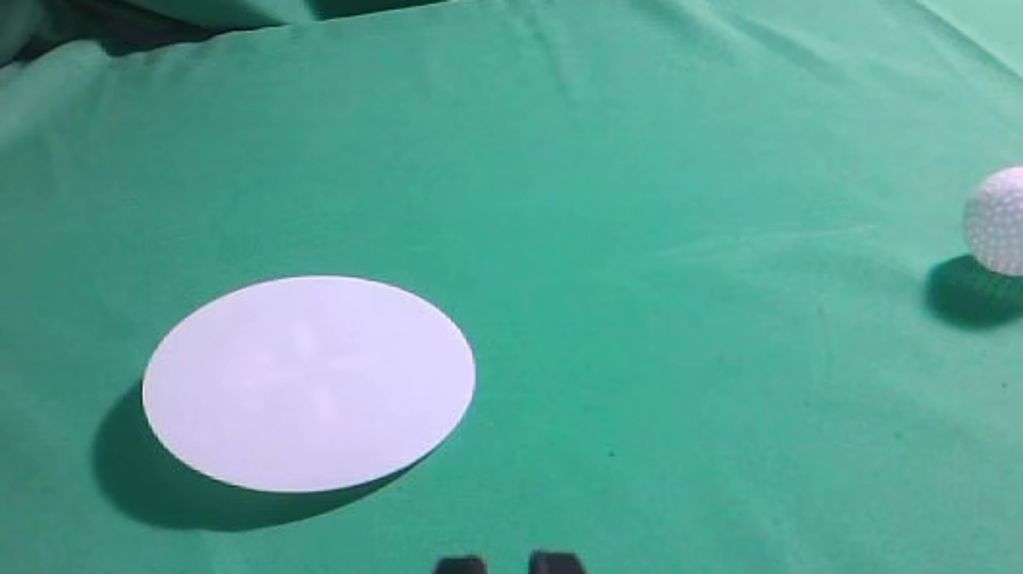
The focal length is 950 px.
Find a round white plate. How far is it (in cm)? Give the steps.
Location: (311, 382)
Opposite edges: (143, 385), (472, 385)
Span in pixels = 472 - 143 = 329 px
Actual span ≈ 11.8 cm
Depth = focal length · actual span / span in pixels = 950 · 11.8 / 329 = 34.1 cm
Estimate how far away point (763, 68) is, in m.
0.537
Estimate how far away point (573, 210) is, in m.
0.438
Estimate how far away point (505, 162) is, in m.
0.481
